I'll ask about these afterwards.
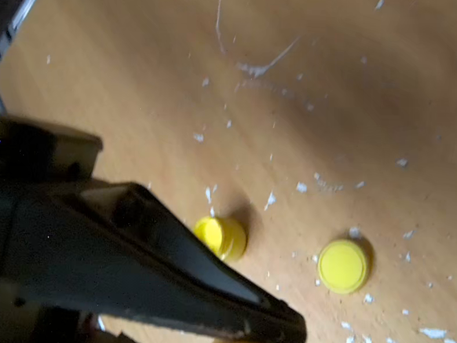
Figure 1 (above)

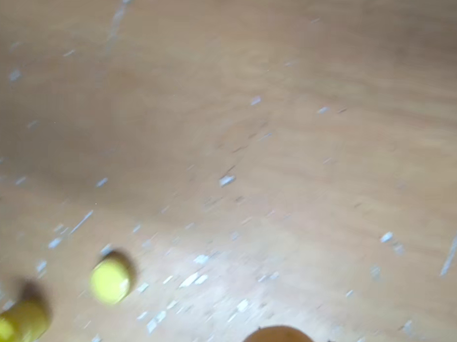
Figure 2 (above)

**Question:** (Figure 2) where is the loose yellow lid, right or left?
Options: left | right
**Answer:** left

